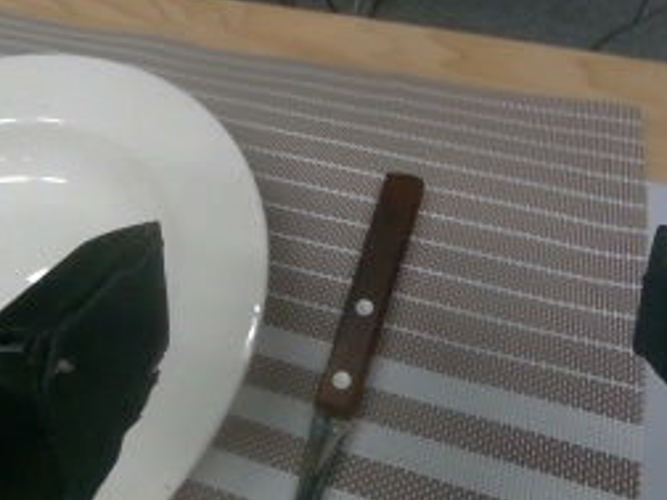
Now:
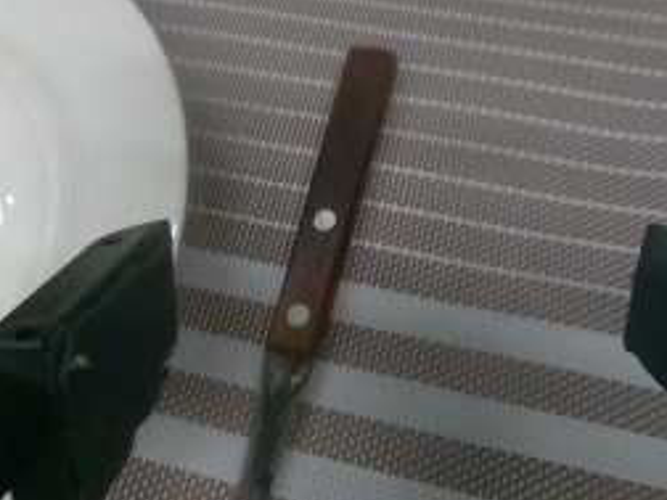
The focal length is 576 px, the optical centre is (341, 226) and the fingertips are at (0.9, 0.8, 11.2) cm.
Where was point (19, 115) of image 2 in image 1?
[136, 212]
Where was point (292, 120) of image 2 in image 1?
[340, 226]
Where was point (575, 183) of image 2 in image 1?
[562, 289]
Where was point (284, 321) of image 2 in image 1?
[330, 384]
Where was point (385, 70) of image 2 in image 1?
[415, 189]
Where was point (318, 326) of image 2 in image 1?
[356, 391]
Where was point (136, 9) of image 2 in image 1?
[224, 131]
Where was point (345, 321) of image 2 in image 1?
[376, 388]
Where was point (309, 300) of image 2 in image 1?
[349, 369]
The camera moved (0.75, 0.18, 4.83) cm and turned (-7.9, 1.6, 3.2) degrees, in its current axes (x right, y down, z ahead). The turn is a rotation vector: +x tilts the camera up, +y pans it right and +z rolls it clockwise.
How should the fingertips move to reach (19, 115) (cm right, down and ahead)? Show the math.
Same point in image 1: (136, 212)
Lens distortion: small
Without the rotation = (136, 212) rotated by (7.9, -1.6, -3.2) degrees = (112, 143)
Disparity in x = 112 - 19 = 93 px
Pixels from centre = 112 - 341 = -229 px
Depth = (focal length · move right - pixels from centre · move ahead) / disparity = (576 · 0.75 - (-229) · 4.83) / 93 = (432 - (-1106.07)) / 93 = 1538.07 / 93 = 16.5 cm
Right of the camera = (x - centre x) · depth / focal length = (19 - 341) · 16.5 / 576 = -9.2 cm
Down from the camera = (y - centre y) · depth / focal length = (115 - 226) · 16.5 / 576 = -3.2 cm
Offset = (right, down, depth) - fingertips = (-9.2, -3.2, 16.5) - (0.9, 0.8, 11.2) = (-10.1, -4.0, 5.3) cm
Would the fingertips close on that exact spot? no
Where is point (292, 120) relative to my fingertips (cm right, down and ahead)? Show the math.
Same point in image 1: (340, 226)
Lens distortion: small
Without the rotation = (340, 226) rotated by (7.9, -1.6, -3.2) degrees = (322, 147)
Disparity in x = 322 - 292 = 30 px
Pixels from centre = 322 - 341 = -19 px
Depth = (focal length · move right - pixels from centre · move ahead) / disparity = (576 · 0.75 - (-19) · 4.83) / 30 = (432 - (-91.77)) / 30 = 523.77 / 30 = 17.5 cm
Right of the camera = (x - centre x) · depth / focal length = (292 - 341) · 17.5 / 576 = -1.5 cm
Down from the camera = (y - centre y) · depth / focal length = (120 - 226) · 17.5 / 576 = -3.2 cm
Offset = (right, down, depth) - fingertips = (-1.5, -3.2, 17.5) - (0.9, 0.8, 11.2) = (-2.4, -4.0, 6.3) cm
Would the fingertips close on that exact spot? no
